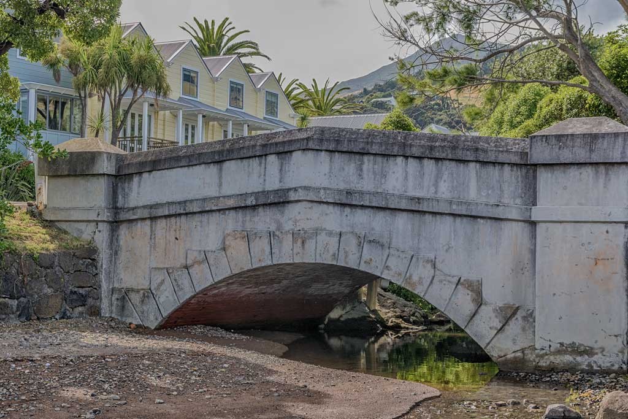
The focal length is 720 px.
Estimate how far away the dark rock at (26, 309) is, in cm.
975.8
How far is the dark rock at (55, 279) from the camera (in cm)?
1015.6
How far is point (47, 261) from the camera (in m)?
10.094
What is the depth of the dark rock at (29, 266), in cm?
982.8
